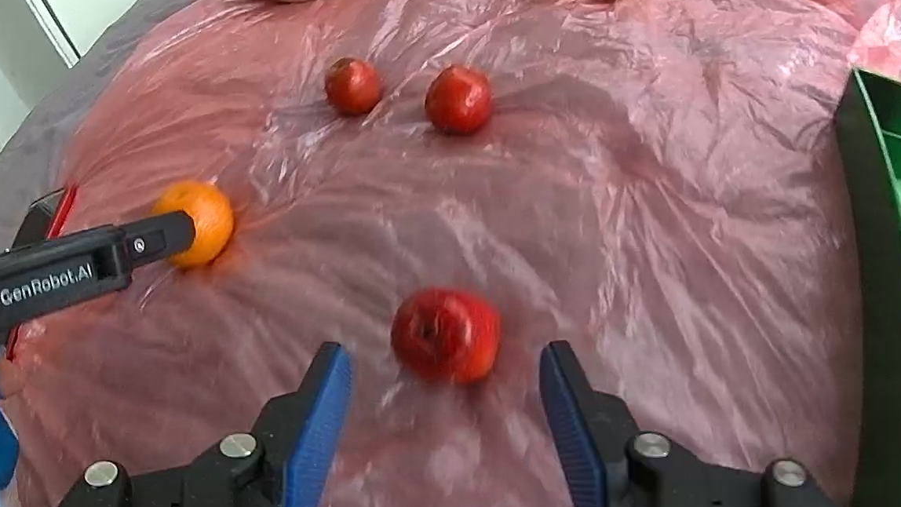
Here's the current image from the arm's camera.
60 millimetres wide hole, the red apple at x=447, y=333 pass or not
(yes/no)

yes

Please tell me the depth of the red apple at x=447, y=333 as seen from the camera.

roughly 14.6 centimetres

